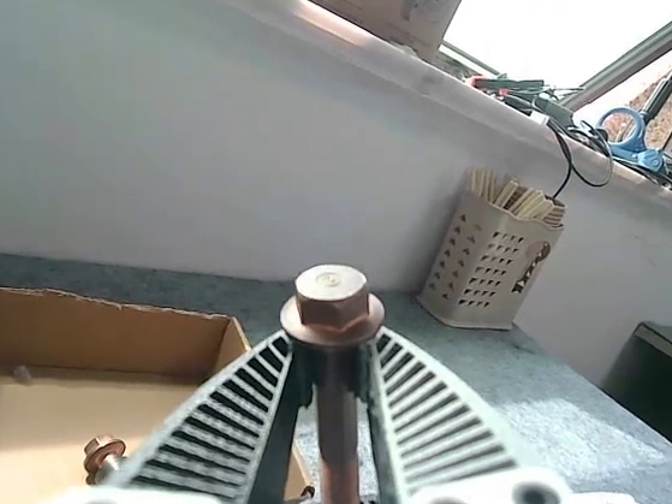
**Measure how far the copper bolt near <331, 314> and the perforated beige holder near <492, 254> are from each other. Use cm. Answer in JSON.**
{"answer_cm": 51.6}

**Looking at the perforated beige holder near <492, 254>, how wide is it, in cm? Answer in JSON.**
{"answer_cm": 12.1}

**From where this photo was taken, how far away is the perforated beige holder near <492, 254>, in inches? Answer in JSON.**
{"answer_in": 23.6}

